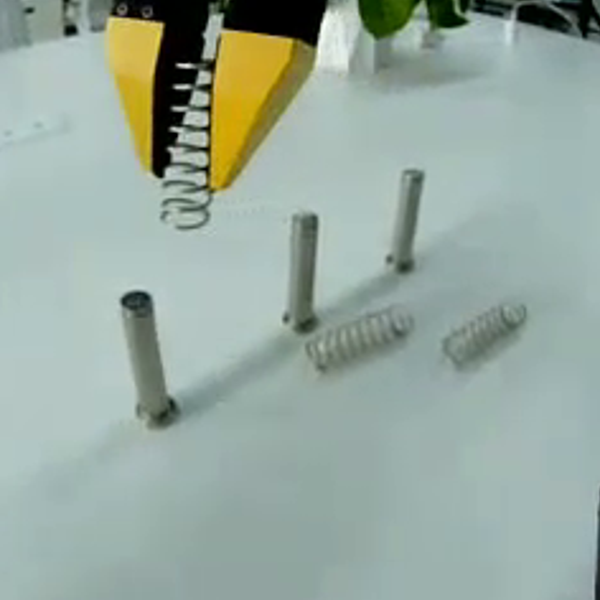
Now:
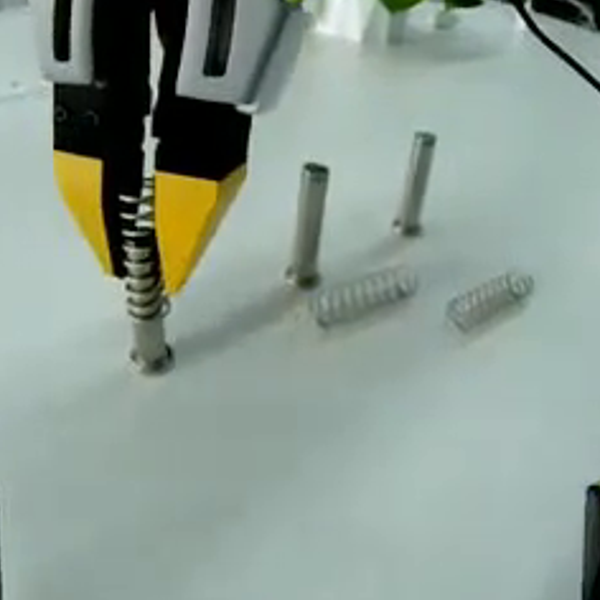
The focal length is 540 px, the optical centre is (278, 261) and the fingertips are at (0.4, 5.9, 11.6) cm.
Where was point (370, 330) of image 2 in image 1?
[367, 370]
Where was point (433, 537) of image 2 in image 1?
[436, 572]
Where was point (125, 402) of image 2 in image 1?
[131, 455]
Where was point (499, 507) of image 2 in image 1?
[501, 539]
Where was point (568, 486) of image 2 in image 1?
[569, 513]
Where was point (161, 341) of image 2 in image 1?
[163, 394]
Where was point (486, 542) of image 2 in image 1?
[490, 575]
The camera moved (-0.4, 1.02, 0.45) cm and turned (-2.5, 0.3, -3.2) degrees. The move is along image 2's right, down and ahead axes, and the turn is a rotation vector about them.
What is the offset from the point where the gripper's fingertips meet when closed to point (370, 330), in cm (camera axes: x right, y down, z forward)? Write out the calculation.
Match in image 1: (367, 370)
Lens distortion: too large to triangulate
Depth ~ 22.8 cm
Right of the camera = (x - centre x) * depth / focal length = (370 - 278) * 22.8 / 540 = 3.9 cm
Down from the camera = (y - centre y) * depth / focal length = (330 - 261) * 22.8 / 540 = 2.9 cm
From the fingertips = (right, down, depth) - fingertips = (3.9, 2.9, 22.8) - (0.4, 5.9, 11.6) = (3.5, -3.0, 11.2) cm
Between the fingers? no
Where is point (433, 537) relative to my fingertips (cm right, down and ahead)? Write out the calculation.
Match in image 1: (436, 572)
Lens distortion: too large to triangulate
Depth ~ 14.8 cm
Right of the camera ~ 4.9 cm
Down from the camera ~ 8.7 cm
From the fingertips = (right, down, depth) - fingertips = (4.9, 8.7, 14.8) - (0.4, 5.9, 11.6) = (4.5, 2.8, 3.2) cm
Between the fingers? no
